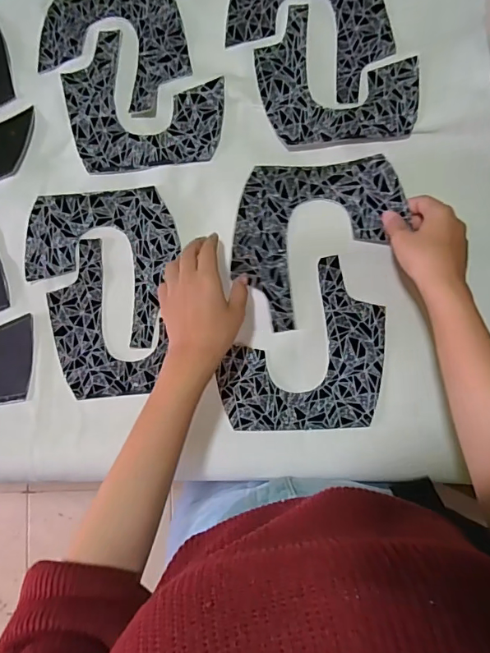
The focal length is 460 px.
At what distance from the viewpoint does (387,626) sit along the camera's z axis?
0.611 ft

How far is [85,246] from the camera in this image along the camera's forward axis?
1.763 feet

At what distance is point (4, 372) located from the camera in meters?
0.540

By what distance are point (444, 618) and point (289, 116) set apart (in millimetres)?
492

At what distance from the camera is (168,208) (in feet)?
1.735

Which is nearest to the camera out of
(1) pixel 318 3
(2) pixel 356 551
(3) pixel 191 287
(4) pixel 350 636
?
(4) pixel 350 636

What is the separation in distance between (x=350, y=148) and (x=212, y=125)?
159 mm

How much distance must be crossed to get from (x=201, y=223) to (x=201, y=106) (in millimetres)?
140

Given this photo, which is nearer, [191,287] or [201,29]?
[191,287]

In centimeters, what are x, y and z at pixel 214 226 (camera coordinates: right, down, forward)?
(-3.5, -11.3, 52.2)

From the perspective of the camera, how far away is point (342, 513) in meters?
0.282

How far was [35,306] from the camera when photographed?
1.777 feet

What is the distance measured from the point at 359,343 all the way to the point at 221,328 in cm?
16.8

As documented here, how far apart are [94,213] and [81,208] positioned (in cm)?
1.6

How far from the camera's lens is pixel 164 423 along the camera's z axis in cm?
38.7

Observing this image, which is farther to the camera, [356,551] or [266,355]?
[266,355]

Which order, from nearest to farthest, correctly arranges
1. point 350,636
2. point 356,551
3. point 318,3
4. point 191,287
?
point 350,636
point 356,551
point 191,287
point 318,3

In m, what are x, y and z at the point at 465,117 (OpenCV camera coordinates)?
(0.239, -0.227, 0.516)

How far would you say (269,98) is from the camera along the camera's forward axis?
53.2 centimetres

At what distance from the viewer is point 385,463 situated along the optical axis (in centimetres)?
48.2

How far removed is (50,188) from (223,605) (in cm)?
48.9

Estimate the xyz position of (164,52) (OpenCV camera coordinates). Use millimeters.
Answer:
(-96, -328, 553)

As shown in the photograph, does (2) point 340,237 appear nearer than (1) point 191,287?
No
